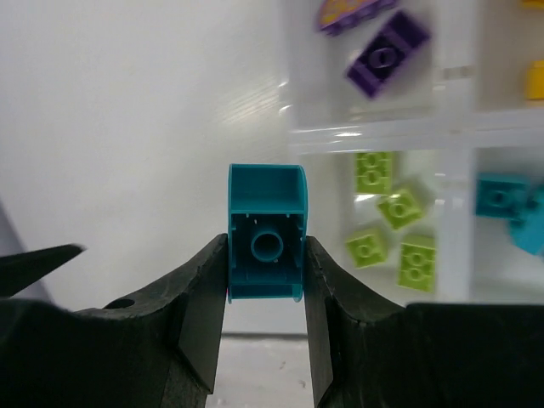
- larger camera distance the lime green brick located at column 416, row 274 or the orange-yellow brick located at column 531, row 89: lime green brick
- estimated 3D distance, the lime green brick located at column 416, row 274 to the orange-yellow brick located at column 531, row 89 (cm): 17
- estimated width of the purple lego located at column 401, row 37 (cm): 3
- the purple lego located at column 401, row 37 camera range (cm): 23
